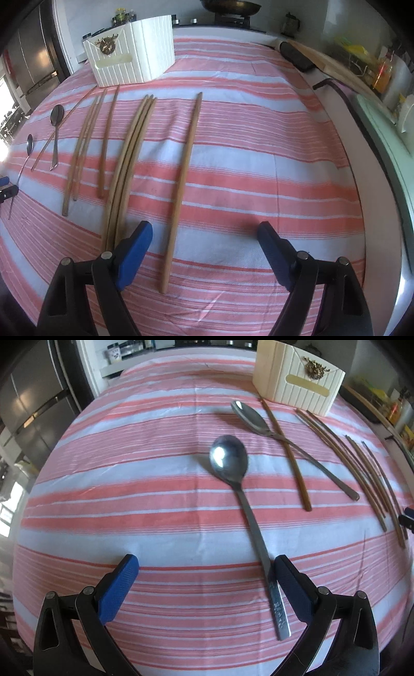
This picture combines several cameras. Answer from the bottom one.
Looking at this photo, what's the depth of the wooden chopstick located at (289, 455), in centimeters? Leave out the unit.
15.8

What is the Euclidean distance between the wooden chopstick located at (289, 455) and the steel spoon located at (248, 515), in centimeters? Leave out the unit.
9.7

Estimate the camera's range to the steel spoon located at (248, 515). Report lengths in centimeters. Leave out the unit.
12.5

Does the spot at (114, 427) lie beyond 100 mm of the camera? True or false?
True

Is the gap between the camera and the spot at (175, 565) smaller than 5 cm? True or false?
False

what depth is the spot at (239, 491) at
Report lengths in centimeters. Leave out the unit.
13.6

